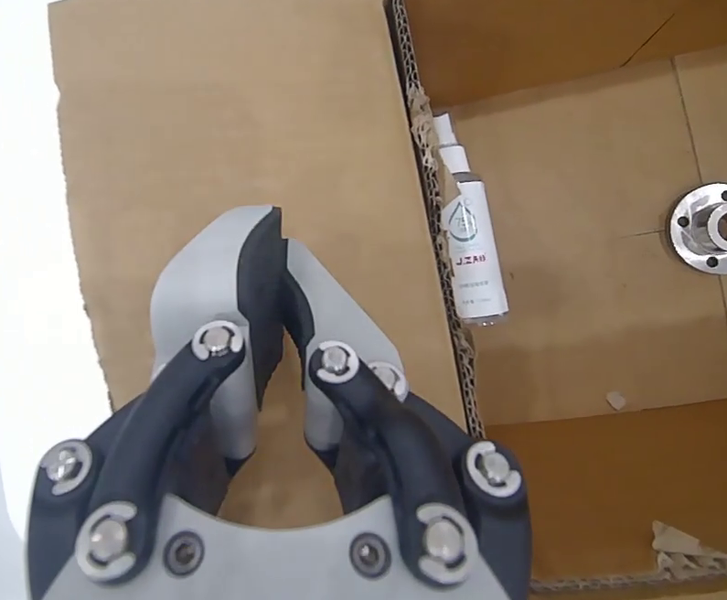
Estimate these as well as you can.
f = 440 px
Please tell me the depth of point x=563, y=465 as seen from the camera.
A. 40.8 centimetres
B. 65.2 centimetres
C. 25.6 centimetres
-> C.
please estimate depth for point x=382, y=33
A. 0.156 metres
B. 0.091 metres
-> A.
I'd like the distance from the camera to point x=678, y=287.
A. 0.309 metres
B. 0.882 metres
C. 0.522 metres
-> A.
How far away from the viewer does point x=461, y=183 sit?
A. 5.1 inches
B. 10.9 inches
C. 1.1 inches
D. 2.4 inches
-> B.
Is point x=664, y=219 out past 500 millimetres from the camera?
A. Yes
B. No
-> B.
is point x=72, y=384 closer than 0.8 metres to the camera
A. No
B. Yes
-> B.
